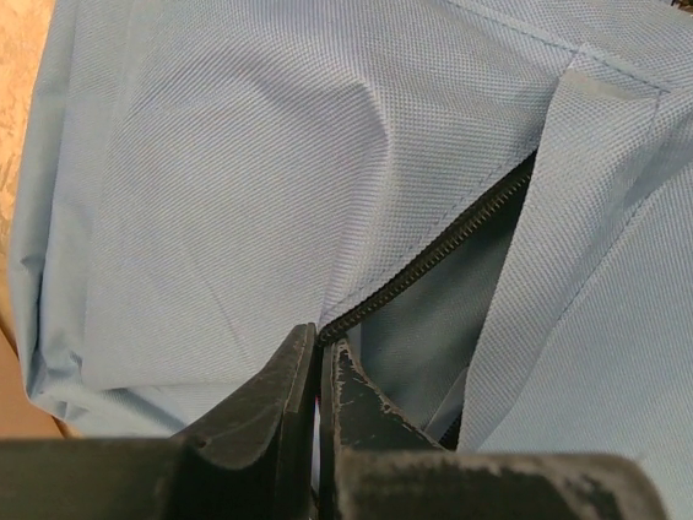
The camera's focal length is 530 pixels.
- Of the two, the surface at (201, 271) and the surface at (312, 187), which is closest to the camera?
- the surface at (312, 187)
- So how far away from us is the surface at (429, 377) in this picture? A rough figure will do.
- around 216mm
- Estimate how far from the lens the surface at (239, 450) is. A rough figure will do.
- around 68mm
